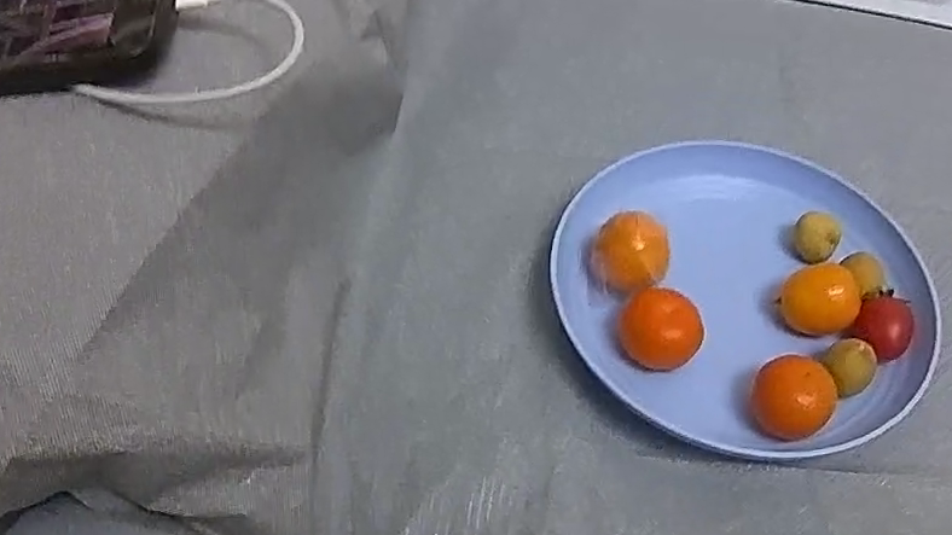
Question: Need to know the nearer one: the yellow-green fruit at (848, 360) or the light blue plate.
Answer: The yellow-green fruit.

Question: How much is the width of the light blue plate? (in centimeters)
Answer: Roughly 19.6 cm.

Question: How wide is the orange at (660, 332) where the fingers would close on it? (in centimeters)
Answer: Roughly 3.9 cm.

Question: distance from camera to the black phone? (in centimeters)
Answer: Roughly 30.7 cm.

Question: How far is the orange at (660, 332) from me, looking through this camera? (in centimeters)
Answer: Roughly 39.8 cm.

